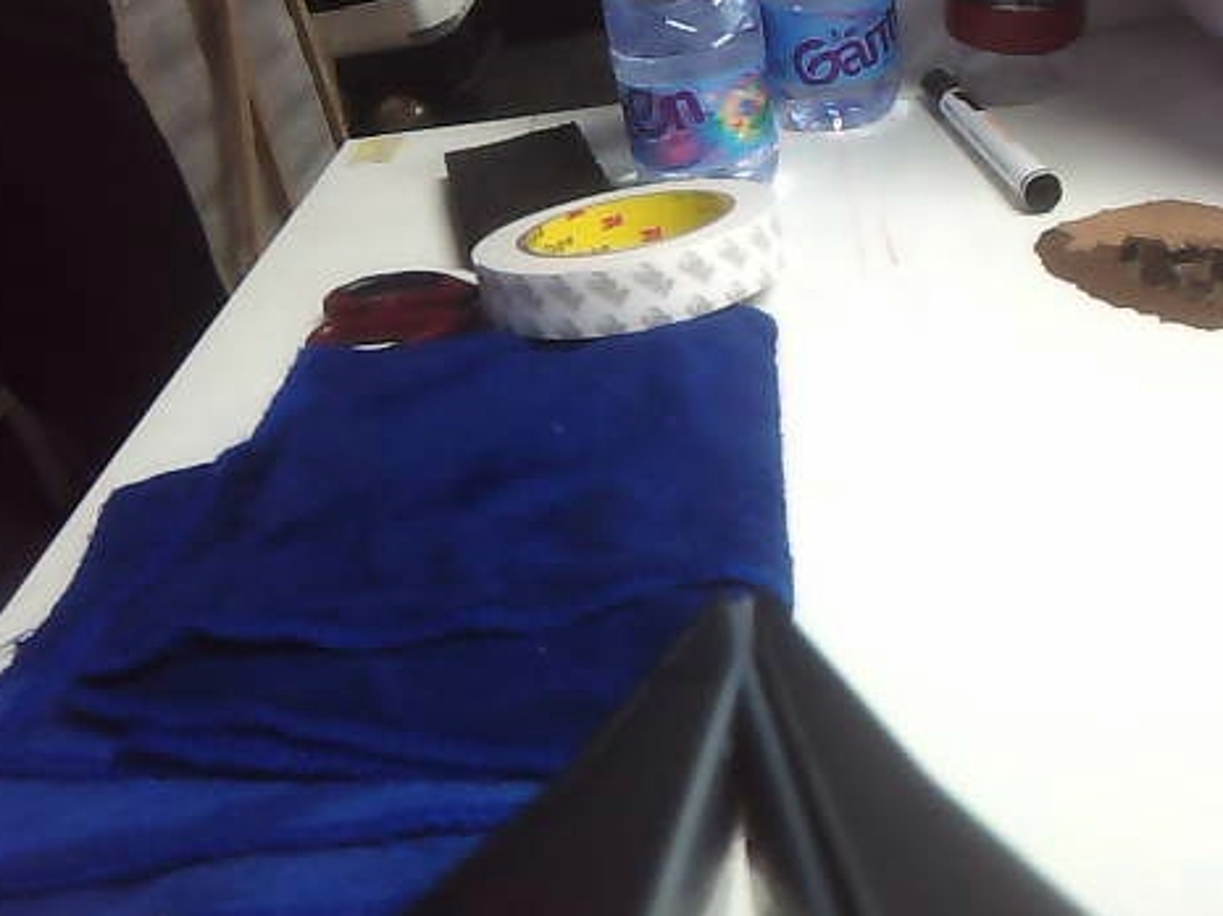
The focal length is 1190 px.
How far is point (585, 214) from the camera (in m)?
0.48
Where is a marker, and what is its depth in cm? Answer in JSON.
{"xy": [1037, 188], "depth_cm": 48.3}
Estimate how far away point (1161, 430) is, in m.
0.36
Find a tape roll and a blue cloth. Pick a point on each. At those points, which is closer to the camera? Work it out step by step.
Tape roll: at (608, 264), depth ≈ 40.8 cm
Blue cloth: at (364, 622), depth ≈ 31.2 cm
Compare the depths: 31.2 < 40.8
Closer to the camera: blue cloth
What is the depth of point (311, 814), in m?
0.28
